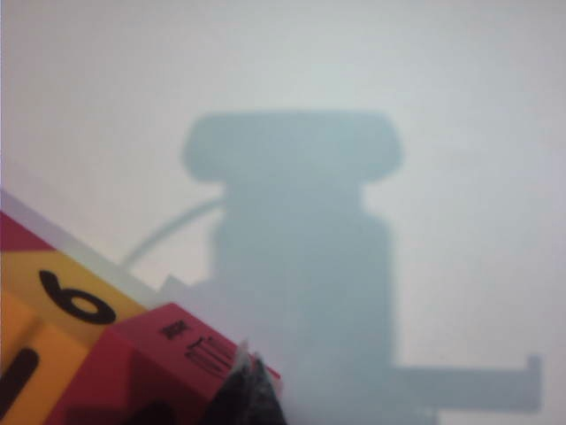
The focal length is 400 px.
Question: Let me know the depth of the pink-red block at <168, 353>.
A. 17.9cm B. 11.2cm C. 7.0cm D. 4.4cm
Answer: B

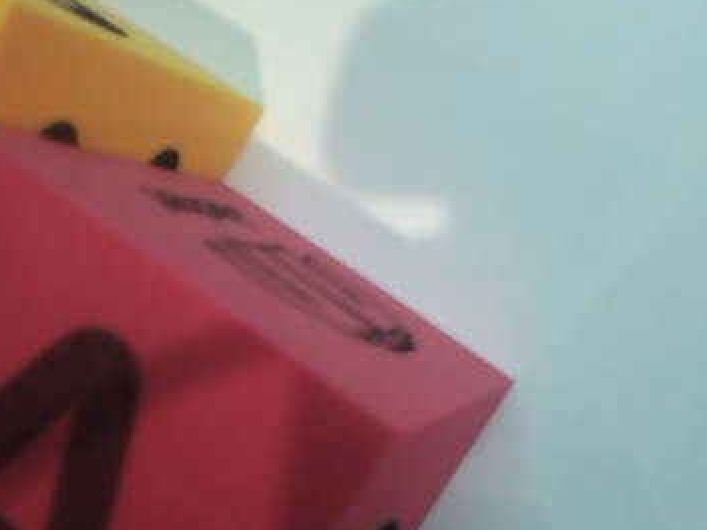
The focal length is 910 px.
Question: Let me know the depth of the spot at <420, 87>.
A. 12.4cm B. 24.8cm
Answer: A

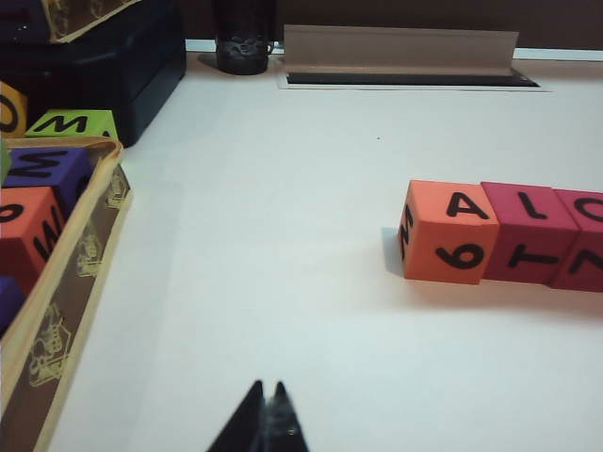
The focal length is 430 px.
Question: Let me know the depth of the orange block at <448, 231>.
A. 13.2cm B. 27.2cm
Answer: B

